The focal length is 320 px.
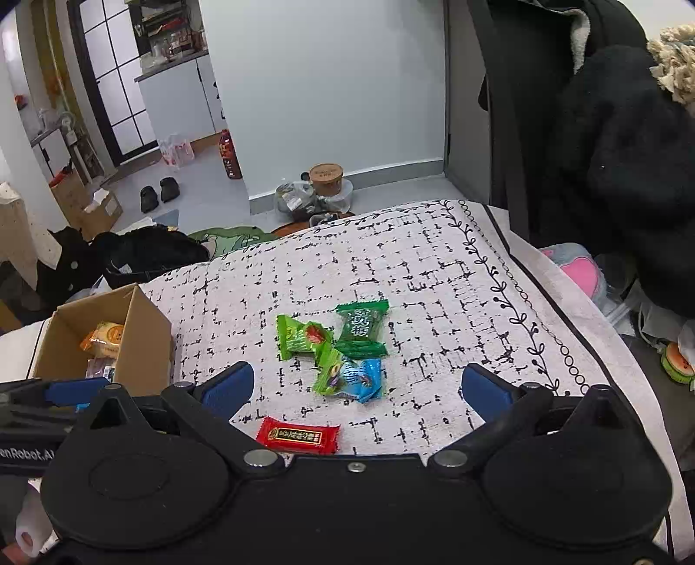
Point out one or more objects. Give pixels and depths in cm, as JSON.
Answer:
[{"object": "dark green packet", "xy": [363, 328], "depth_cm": 29.4}, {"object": "brown tub", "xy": [326, 176], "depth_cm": 121.1}, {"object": "cardboard box", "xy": [148, 322], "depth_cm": 29.4}, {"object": "red bar", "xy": [298, 435], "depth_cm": 24.6}, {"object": "light green packet", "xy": [300, 337], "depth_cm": 29.8}, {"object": "green-and-blue packet", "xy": [350, 378], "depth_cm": 26.9}]

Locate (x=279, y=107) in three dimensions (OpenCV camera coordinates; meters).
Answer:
(-0.309, -0.711, 1.122)

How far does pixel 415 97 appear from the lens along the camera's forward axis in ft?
3.904

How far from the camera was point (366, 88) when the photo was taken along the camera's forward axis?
1.131m

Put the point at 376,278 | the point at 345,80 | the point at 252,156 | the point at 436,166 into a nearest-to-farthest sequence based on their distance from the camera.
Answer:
the point at 376,278 < the point at 345,80 < the point at 252,156 < the point at 436,166

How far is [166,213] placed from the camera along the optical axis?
59.55 inches

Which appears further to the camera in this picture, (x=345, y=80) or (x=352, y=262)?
(x=345, y=80)

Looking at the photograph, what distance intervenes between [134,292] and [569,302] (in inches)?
17.82

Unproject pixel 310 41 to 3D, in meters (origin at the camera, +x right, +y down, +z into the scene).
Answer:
(-0.173, -0.914, 0.950)

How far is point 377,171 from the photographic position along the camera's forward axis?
1.391m

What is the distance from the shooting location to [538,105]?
0.288 m

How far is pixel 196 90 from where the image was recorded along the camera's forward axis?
1.819 meters

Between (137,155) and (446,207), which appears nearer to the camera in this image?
(446,207)

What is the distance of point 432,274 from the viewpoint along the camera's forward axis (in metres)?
0.365

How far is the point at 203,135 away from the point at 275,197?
1.435m

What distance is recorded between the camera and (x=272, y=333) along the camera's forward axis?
1.125 ft

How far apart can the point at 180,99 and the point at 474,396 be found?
2.590 m

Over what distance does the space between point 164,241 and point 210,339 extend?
885mm
